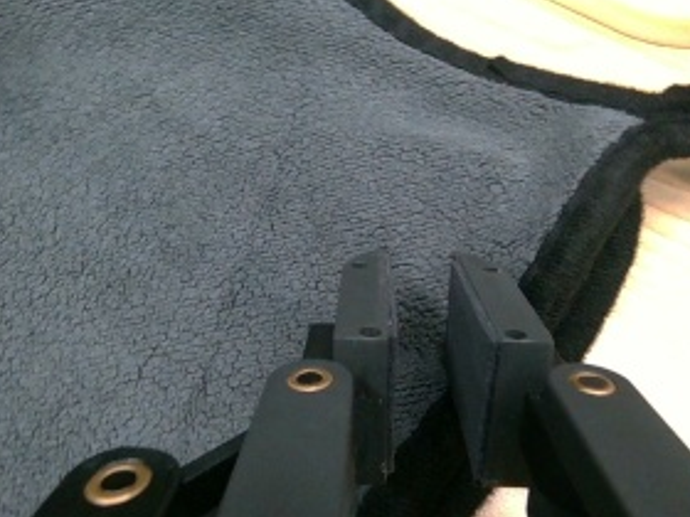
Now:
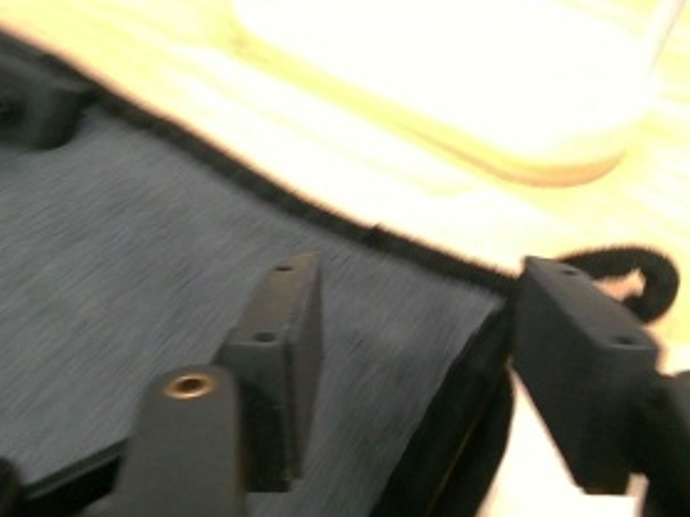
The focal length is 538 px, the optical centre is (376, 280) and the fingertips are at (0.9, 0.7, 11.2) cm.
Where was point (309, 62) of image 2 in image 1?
out of view
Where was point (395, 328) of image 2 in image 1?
[519, 155]
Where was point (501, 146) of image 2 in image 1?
out of view
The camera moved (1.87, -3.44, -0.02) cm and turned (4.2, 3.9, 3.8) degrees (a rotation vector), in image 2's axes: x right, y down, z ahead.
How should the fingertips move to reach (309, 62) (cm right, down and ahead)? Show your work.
Match in image 1: out of view, so can't triangulate
Depth by eye ~ 19.7 cm
Right of the camera = (x - centre x) * depth / focal length = (309 - 376) * 19.7 / 538 = -2.5 cm
Down from the camera = (y - centre y) * depth / focal length = (62 - 280) * 19.7 / 538 = -8.0 cm
Offset = (right, down, depth) - fingertips = (-2.5, -8.0, 19.7) - (0.9, 0.7, 11.2) = (-3.4, -8.7, 8.5) cm
Between the fingers? no
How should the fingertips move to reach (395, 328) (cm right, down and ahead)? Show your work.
Match in image 1: (519, 155)
Lens distortion: small
Without the rotation = (519, 155) rotated by (-4.2, -3.9, -3.8) degrees = (472, 190)
Shift in y = 190 - 328 = -138 px
Pixels from centre = 190 - 280 = -90 px
Depth = (focal length * move down - pixels from centre * move ahead) / shift = (538 * (-3.44) - (-90) * (-0.02)) / (-138) = (-1850.72 - 1.8) / (-138) = -1852.52 / (-138) = 13.4 cm
Right of the camera = (x - centre x) * depth / focal length = (395 - 376) * 13.4 / 538 = 0.5 cm
Down from the camera = (y - centre y) * depth / focal length = (328 - 280) * 13.4 / 538 = 1.2 cm
Offset = (right, down, depth) - fingertips = (0.5, 1.2, 13.4) - (0.9, 0.7, 11.2) = (-0.4, 0.5, 2.2) cm
Between the fingers? no
